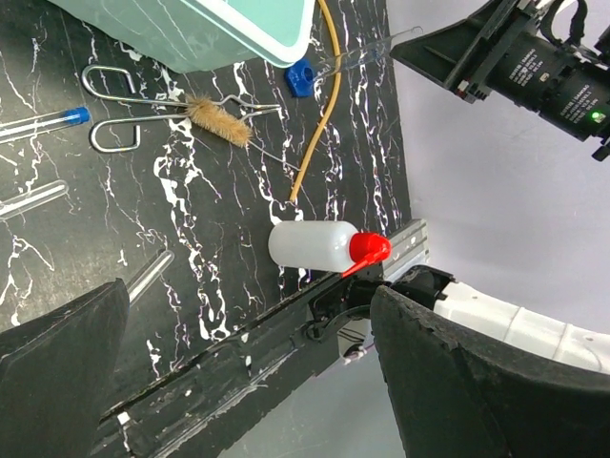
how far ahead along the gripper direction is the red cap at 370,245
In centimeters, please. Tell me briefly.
The red cap at 370,245 is 18.8 cm ahead.

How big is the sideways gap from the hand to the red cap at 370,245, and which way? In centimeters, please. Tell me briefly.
My estimate is 12.8 cm to the right.

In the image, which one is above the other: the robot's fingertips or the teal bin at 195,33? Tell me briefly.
In the image, the teal bin at 195,33 is above the robot's fingertips.

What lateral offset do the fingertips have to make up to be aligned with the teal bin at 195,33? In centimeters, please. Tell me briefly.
About 4.1 cm to the left, I think.

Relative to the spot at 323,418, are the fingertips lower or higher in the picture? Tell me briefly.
The fingertips are higher in the picture.

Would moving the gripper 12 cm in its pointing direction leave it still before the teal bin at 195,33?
Yes

